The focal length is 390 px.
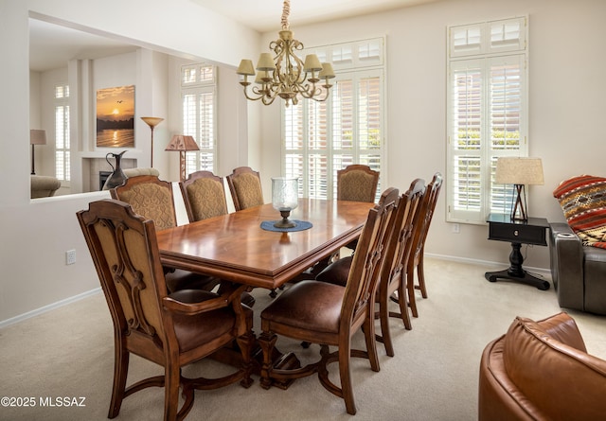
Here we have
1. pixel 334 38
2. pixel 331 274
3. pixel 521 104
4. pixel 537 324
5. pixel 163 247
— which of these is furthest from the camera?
pixel 334 38

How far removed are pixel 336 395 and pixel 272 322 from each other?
1.61 feet

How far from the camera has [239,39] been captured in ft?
16.8

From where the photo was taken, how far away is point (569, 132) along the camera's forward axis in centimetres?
385

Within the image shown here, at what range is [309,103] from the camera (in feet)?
16.9

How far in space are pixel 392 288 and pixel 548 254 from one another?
7.90 ft

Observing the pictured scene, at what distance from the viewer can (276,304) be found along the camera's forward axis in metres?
2.07

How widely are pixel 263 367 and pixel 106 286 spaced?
2.98ft

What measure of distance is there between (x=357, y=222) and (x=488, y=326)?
1.21 metres

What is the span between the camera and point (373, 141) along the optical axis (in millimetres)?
4812

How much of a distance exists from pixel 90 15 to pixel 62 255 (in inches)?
79.4

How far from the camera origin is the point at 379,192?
188 inches

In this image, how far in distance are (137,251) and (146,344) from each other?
0.47 meters

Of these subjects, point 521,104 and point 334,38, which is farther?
point 334,38

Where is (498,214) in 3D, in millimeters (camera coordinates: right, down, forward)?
(2043, 40, 4121)

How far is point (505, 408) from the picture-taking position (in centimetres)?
91

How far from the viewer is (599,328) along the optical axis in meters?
2.82

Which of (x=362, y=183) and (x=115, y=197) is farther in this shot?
(x=362, y=183)

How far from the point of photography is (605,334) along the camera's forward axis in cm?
272

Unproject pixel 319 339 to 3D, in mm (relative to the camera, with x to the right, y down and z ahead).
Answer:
(80, 619, 1897)

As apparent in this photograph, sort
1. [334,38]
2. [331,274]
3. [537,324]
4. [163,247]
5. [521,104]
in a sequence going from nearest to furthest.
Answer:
[537,324], [163,247], [331,274], [521,104], [334,38]

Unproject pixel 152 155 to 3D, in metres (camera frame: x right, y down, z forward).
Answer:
(-2.46, -0.90, 6.47)

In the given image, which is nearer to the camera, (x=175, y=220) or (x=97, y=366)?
(x=97, y=366)
